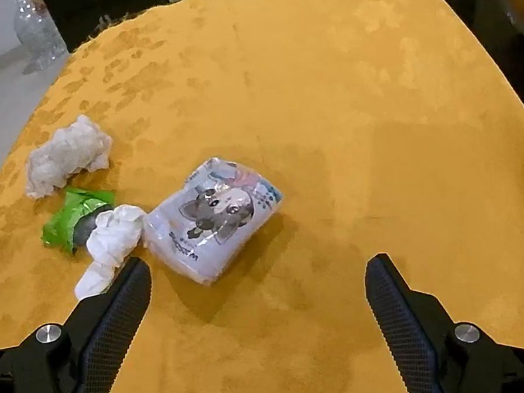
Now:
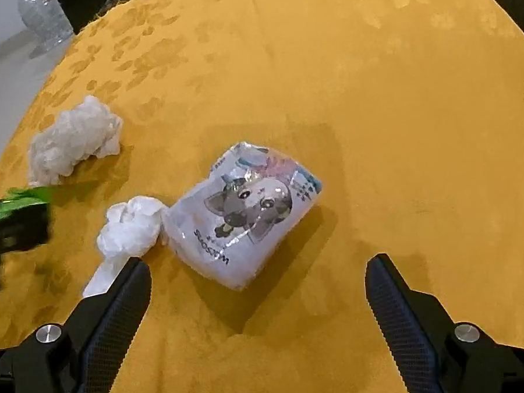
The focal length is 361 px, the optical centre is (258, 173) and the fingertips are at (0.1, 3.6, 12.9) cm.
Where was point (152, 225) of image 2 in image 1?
[134, 229]
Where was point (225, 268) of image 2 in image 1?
[194, 264]
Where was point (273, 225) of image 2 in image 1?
[236, 228]
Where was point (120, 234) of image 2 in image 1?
[106, 237]
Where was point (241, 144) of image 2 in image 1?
[213, 160]
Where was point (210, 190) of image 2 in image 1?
[184, 199]
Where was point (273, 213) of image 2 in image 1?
[237, 218]
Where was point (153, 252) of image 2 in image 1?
[136, 254]
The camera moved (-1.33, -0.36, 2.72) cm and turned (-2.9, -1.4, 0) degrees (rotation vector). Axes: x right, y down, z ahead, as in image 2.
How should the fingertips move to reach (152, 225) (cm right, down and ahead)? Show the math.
Match in image 1: (134, 229)
Lens distortion: too large to triangulate
Depth: about 18.6 cm
Right of the camera: about -5.7 cm
Down from the camera: about 2.8 cm
Offset = (right, down, depth) - fingertips = (-5.7, 2.8, 18.6) - (0.1, 3.6, 12.9) = (-5.8, -0.8, 5.7) cm
Is that point where the fingertips would close? no
